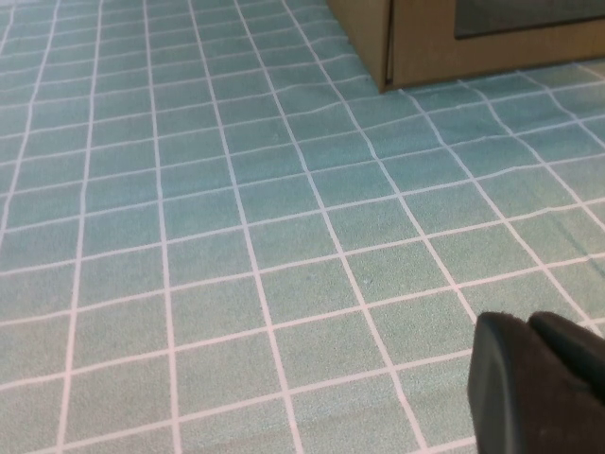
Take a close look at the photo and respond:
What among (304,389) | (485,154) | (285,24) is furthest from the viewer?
(285,24)

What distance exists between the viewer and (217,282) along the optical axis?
0.987ft

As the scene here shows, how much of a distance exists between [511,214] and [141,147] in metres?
0.250

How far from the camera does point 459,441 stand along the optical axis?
22.6cm

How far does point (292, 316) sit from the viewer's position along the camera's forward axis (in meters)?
0.279

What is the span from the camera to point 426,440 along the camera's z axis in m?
0.227

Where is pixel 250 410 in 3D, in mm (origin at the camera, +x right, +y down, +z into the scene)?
(-22, 75, 242)

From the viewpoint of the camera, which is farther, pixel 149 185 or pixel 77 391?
pixel 149 185

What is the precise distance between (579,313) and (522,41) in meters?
0.236

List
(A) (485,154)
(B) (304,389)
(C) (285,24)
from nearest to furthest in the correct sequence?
(B) (304,389), (A) (485,154), (C) (285,24)

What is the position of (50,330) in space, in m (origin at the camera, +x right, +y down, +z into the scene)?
(-0.125, 0.048, 0.285)

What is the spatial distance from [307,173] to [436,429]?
18.6 cm

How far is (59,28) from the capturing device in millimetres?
586

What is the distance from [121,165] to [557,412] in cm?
35.7

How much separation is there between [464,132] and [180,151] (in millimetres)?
193

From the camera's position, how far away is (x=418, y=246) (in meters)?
0.308

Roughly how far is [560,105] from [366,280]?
21.2cm

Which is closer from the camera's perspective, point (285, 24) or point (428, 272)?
point (428, 272)

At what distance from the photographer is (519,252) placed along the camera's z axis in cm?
30.0

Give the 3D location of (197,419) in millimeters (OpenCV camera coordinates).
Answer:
(-45, 78, 241)

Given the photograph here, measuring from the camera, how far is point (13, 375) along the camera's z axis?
0.873 feet

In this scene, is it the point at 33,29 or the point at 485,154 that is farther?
the point at 33,29

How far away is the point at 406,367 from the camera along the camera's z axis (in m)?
0.252
